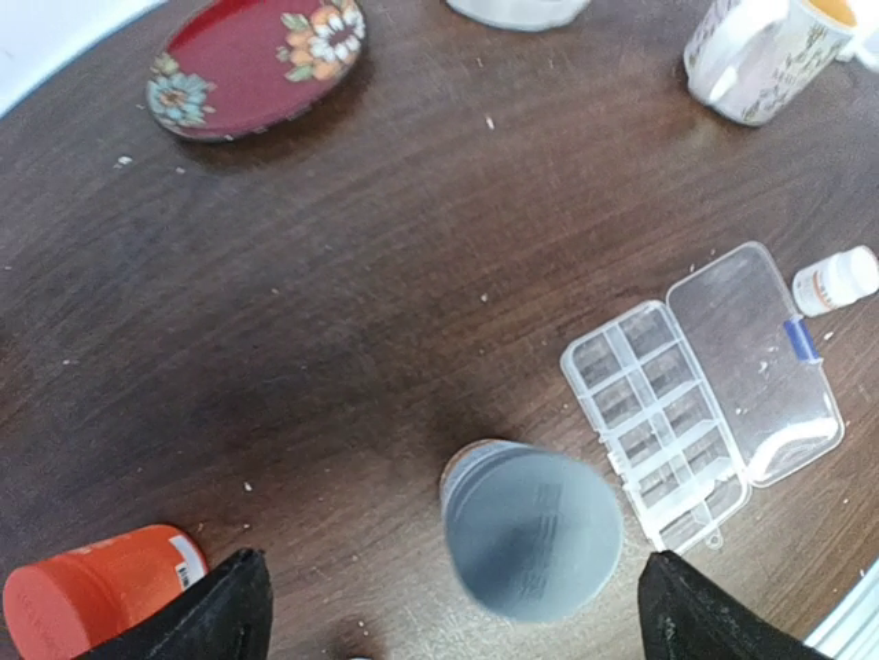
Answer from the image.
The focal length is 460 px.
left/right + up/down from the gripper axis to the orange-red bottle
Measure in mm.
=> 135 left, 69 down
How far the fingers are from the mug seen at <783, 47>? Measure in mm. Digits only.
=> 324
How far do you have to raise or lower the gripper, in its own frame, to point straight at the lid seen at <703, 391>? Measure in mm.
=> 37 down
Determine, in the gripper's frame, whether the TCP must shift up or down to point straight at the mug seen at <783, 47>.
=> up
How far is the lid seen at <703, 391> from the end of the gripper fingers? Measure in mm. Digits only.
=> 207
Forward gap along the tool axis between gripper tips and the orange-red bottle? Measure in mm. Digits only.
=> 31
